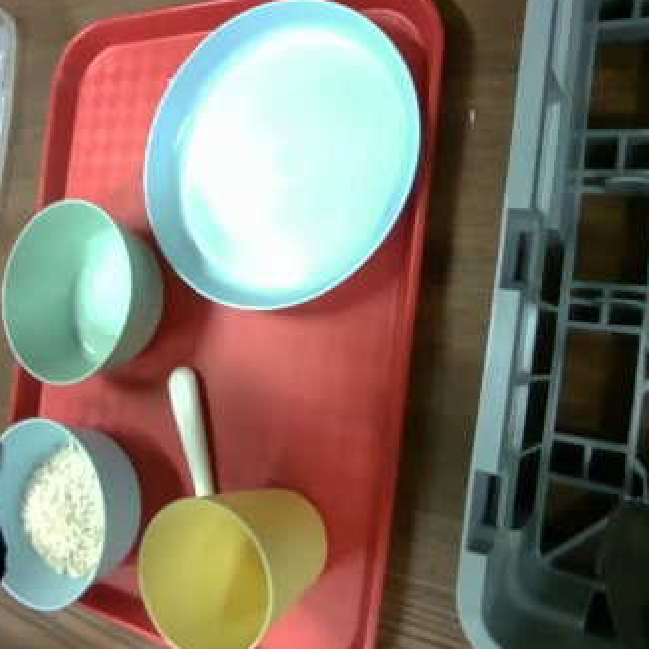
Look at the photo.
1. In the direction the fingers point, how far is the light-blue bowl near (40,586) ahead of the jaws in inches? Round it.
9 inches
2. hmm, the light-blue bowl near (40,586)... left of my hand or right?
Left
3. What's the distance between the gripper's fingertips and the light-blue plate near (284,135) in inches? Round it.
13 inches
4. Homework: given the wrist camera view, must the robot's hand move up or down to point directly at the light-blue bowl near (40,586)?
Down
